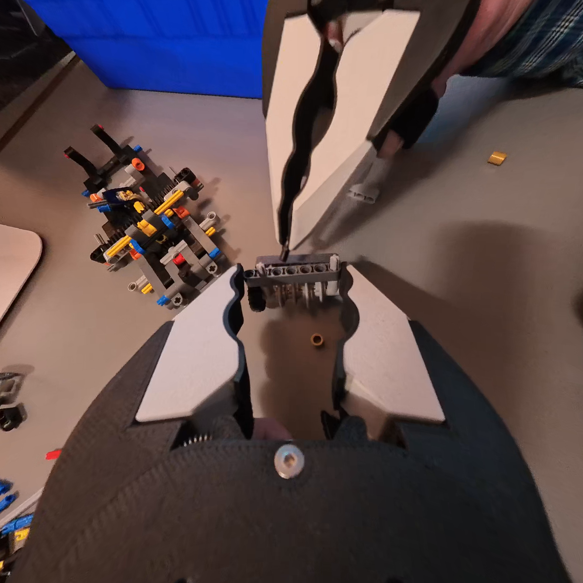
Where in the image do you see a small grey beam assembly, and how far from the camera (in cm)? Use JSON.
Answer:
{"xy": [291, 271], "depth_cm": 14.0}

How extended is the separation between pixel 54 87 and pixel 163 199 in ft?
1.048

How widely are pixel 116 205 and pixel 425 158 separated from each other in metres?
0.249

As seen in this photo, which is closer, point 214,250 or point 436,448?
point 436,448

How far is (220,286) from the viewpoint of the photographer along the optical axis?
111 mm

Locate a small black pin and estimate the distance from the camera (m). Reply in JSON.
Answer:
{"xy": [284, 252], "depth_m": 0.142}

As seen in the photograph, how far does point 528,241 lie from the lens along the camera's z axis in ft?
0.498

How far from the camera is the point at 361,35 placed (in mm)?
97

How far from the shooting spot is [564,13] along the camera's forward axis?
13.2 centimetres

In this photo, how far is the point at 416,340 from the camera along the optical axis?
0.083m

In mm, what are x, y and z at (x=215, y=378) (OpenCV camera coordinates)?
(-22, 25, 70)

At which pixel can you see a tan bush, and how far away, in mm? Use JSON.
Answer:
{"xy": [316, 339], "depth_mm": 155}

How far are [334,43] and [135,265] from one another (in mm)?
197

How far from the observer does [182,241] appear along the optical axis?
18.5 centimetres

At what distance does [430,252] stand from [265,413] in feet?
0.479

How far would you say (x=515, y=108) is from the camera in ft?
0.606

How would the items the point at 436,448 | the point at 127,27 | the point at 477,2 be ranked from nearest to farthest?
the point at 436,448 → the point at 477,2 → the point at 127,27

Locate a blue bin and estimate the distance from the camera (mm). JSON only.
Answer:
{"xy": [158, 41], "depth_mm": 217}

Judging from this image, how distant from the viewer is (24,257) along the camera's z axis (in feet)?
0.726

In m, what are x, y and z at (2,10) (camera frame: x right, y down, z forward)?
(-0.341, -0.331, 0.288)

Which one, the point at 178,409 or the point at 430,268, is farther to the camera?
the point at 430,268

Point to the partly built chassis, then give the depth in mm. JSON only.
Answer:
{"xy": [151, 220], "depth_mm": 172}
